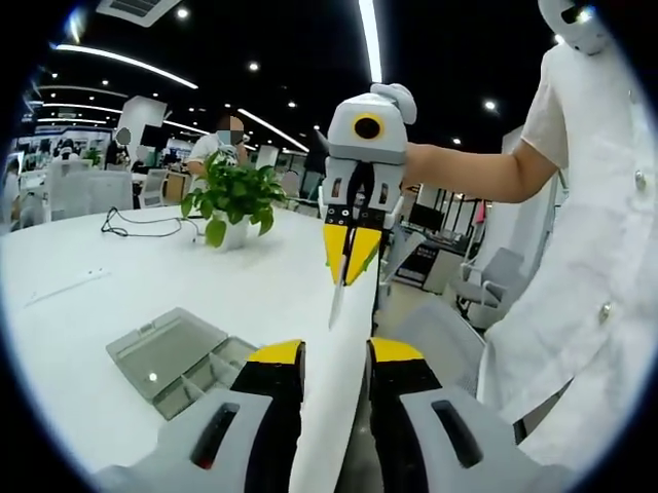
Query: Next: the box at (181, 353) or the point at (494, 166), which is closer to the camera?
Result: the box at (181, 353)
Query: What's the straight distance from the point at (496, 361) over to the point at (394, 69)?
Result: 3.227 meters
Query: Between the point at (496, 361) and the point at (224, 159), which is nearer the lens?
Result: the point at (496, 361)
